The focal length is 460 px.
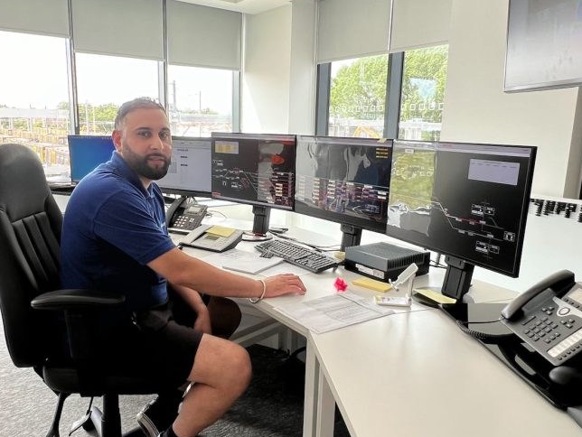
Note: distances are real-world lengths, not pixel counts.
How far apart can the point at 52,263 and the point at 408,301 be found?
1241 mm

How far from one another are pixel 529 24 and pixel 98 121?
13.3 feet

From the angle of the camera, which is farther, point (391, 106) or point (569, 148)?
point (391, 106)

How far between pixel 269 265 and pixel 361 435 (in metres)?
1.10

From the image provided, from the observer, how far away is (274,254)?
6.74 feet

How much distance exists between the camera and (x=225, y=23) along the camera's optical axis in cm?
532

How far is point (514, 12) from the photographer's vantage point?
2252mm

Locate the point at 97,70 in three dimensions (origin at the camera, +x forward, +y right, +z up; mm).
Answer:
(4672, -1996, 1521)

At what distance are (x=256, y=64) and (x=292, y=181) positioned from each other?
11.6 feet

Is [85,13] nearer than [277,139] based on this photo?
No

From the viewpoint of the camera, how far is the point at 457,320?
1400 millimetres

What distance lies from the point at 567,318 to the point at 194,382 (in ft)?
3.50

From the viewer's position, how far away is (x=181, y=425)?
4.81 ft

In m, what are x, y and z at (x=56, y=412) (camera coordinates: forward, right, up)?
(1.64, -0.85, -0.70)

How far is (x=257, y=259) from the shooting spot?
6.58 ft

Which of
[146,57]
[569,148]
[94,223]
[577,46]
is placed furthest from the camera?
[146,57]

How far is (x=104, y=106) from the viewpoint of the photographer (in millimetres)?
4763

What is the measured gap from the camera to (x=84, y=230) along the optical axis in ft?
4.81

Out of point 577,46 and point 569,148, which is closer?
point 577,46

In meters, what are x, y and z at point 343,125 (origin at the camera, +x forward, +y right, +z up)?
(4.98, 0.57, 1.01)

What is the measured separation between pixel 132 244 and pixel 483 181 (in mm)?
1108

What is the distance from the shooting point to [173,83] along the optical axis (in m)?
5.20

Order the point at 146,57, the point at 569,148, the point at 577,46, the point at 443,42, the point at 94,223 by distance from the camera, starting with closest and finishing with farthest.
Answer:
the point at 94,223
the point at 577,46
the point at 569,148
the point at 443,42
the point at 146,57
